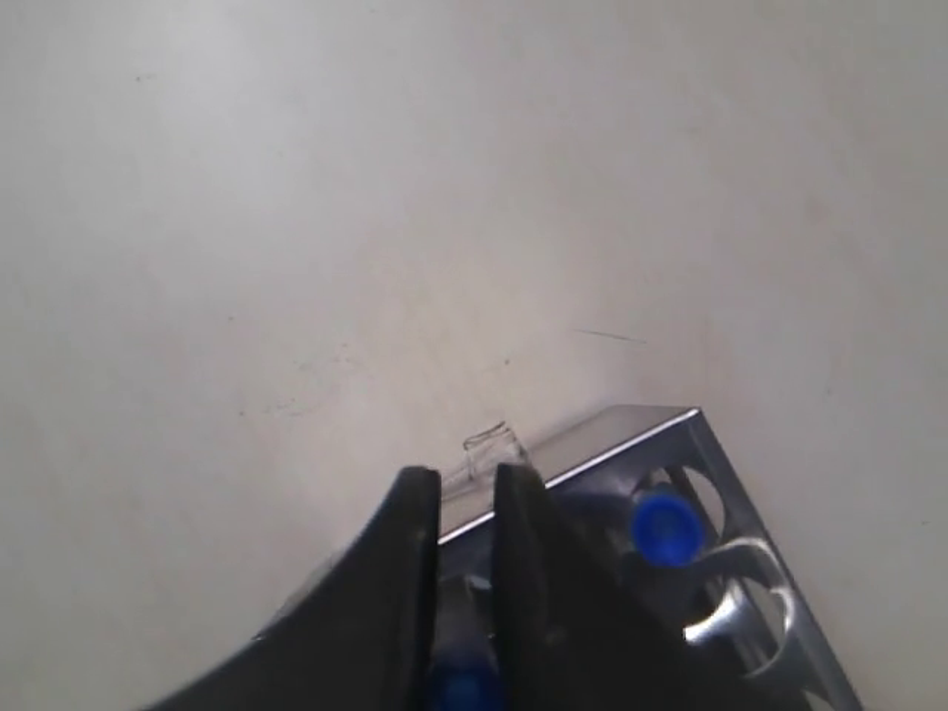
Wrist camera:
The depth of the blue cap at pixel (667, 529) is 12.8 centimeters.
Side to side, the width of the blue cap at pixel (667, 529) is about 1.2 centimeters.
